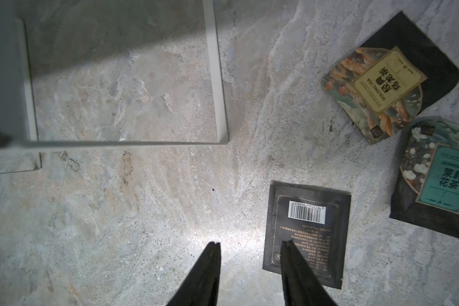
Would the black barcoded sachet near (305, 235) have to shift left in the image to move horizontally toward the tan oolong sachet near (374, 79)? no
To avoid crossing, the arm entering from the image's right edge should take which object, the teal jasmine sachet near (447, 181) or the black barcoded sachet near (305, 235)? the teal jasmine sachet
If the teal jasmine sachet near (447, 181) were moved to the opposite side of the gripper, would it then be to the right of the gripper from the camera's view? no
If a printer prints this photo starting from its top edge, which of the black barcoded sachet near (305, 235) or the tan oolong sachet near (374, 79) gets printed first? the tan oolong sachet
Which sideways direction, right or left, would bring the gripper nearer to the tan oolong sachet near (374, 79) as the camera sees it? right
